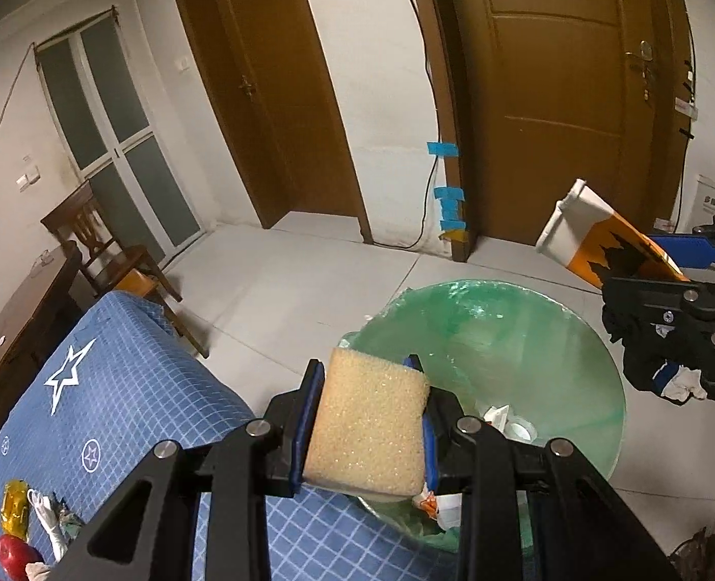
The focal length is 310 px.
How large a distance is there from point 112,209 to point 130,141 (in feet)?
1.655

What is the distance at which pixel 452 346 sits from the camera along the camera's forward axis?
32.5 centimetres

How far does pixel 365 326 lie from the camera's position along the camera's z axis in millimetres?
280

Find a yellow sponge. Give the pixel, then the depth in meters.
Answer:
[367, 425], 0.083 meters

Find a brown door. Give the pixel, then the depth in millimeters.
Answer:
(555,89), 806 millimeters

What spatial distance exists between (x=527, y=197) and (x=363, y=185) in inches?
29.82

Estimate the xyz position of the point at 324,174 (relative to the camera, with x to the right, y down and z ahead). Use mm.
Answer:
(-197, -697, 1783)

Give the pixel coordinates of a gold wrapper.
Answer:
(16, 507)

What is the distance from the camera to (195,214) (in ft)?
7.415

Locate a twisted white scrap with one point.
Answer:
(51,522)

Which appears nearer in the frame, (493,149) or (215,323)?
(493,149)

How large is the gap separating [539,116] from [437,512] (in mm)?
1288

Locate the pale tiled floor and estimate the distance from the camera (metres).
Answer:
(301,283), 1.571 metres

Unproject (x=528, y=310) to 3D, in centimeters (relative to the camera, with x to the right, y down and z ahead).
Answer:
(16.9, 1.9, 27.7)

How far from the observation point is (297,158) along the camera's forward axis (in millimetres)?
1799

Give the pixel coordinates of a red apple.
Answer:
(13,560)

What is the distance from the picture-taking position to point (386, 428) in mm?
83

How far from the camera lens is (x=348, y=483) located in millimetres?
71

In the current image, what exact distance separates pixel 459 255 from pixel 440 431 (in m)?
1.372

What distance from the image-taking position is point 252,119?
5.627 ft

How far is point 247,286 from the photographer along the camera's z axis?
167.6cm

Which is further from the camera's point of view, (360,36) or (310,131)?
(310,131)
